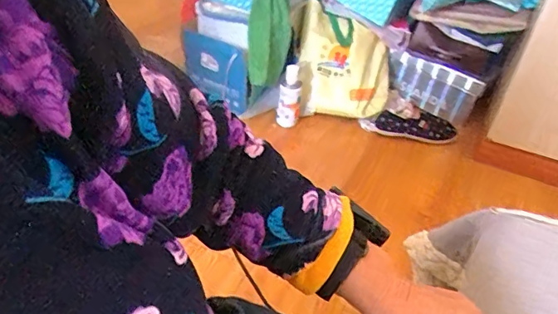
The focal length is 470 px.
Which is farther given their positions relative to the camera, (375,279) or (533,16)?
(533,16)

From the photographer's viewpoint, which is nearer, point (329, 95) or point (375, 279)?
point (375, 279)

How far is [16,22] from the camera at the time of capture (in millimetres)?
178

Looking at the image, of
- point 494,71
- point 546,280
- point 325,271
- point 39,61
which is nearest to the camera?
point 39,61

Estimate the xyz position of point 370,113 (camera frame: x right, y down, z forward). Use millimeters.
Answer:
(278, -132, 1432)

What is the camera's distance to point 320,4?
1483 millimetres

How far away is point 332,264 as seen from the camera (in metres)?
0.366

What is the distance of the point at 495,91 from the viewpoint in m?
1.423

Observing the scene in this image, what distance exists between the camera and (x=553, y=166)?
4.073 feet

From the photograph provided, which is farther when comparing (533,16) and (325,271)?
(533,16)

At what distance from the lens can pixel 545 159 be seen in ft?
4.089

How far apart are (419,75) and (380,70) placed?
125mm

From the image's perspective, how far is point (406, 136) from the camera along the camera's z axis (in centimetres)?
135.6

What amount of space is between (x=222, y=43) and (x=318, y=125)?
0.376 m

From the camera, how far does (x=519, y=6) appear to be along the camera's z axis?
4.103 ft

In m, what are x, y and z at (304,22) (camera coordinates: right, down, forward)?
(0.078, -0.413, 1.455)

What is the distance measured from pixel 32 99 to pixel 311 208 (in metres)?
0.243

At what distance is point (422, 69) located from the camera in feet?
5.030

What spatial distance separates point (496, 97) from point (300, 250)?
126.8 centimetres

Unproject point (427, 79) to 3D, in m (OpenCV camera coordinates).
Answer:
(0.471, -0.247, 1.500)

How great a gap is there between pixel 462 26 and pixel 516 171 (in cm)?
43.1

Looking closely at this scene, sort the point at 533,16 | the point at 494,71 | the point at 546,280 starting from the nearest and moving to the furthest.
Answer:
the point at 546,280 → the point at 533,16 → the point at 494,71

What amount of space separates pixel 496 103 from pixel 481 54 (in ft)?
0.557
